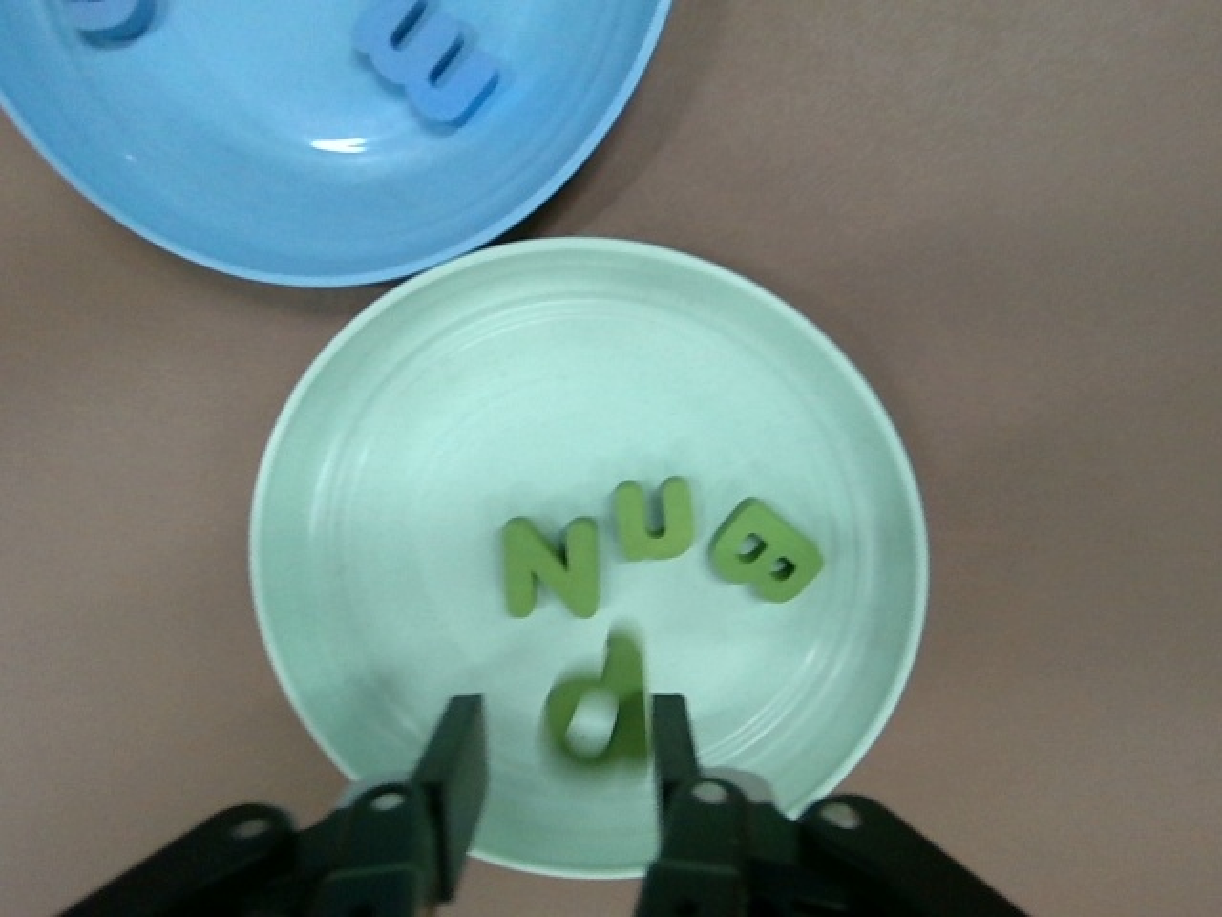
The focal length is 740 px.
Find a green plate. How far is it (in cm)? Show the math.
Location: (527, 377)
Endpoints: (277, 673), (893, 430)
Size in pixels = sqrt((893 - 277)^2 + (673 - 430)^2) = 662 px
True size ≈ 19.7 cm
Depth = focal length * true size / size in pixels = 740 * 19.7 / 662 = 22.0 cm
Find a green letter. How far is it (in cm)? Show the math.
Location: (760, 553)
Endpoints: (724, 525), (804, 587)
Size in pixels = sqrt((804 - 724)^2 + (587 - 525)^2) = 101 px
True size ≈ 3.1 cm
Depth = focal length * true size / size in pixels = 740 * 3.1 / 101 = 22.7 cm
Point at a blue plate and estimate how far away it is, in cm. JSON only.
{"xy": [235, 132], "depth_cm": 21.5}
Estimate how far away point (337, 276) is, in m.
0.201
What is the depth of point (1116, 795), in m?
0.248
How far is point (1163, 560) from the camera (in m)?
0.230
